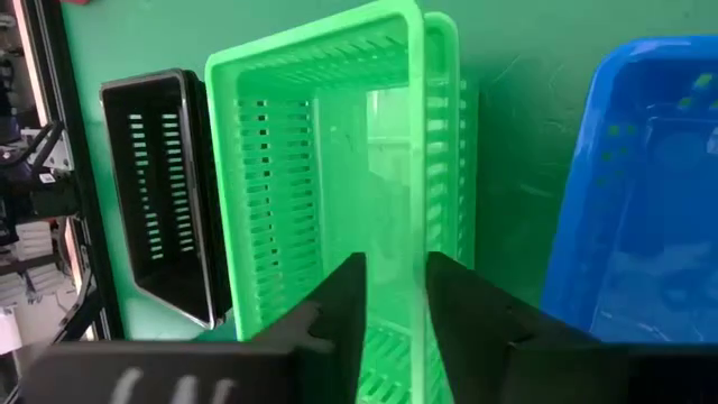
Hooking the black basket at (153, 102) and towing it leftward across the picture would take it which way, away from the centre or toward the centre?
away from the centre

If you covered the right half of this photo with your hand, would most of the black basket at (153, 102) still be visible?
yes

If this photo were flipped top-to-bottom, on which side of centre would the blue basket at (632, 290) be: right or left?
right

